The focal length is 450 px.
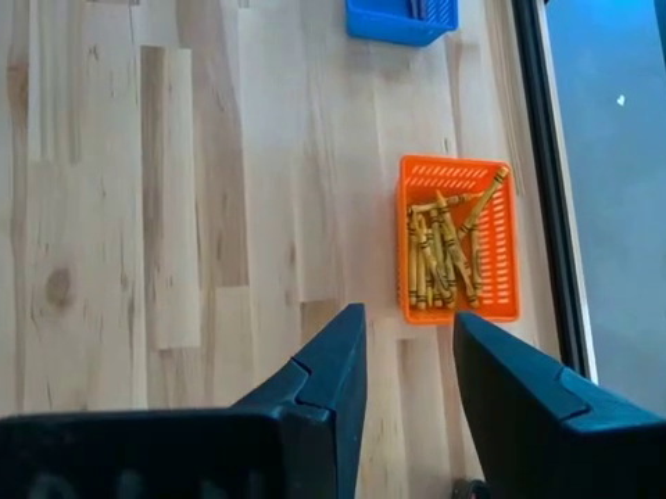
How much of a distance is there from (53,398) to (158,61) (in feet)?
1.006

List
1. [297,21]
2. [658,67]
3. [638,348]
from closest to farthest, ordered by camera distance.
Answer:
[297,21] < [638,348] < [658,67]

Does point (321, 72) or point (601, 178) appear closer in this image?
point (321, 72)

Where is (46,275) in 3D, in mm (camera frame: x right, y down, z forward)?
(-235, 21, 393)

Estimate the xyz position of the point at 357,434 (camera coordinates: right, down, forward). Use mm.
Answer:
(5, 36, 87)

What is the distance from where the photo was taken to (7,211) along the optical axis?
395mm

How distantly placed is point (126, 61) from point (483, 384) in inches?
17.90

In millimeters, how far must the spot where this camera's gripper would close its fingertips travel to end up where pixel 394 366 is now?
341

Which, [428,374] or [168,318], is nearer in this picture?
[168,318]

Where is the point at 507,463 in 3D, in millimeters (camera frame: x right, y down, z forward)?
(30, 36, 73)

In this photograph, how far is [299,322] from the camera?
423mm

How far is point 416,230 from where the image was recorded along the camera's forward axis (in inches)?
17.42

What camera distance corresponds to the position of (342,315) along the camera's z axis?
0.100 m

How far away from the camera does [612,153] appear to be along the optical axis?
157.7 cm

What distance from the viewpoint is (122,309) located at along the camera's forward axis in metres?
0.399

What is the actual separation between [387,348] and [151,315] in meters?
0.214

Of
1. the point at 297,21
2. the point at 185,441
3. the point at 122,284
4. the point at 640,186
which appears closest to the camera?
the point at 185,441

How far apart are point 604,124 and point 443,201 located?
59.90 inches

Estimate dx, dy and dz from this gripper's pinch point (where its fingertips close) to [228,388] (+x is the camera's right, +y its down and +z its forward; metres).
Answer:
(-0.112, 0.104, 0.296)

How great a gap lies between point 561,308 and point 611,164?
4.613 ft

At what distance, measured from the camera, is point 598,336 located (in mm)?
1452

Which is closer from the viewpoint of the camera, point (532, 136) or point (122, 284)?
point (122, 284)

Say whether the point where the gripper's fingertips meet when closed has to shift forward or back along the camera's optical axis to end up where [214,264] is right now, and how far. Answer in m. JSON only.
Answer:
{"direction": "forward", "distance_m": 0.310}

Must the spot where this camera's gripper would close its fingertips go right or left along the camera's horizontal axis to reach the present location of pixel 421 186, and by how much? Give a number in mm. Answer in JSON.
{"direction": "right", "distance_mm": 67}

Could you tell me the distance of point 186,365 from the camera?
0.401 m

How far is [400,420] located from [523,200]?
27.1 cm

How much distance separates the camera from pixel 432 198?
0.455m
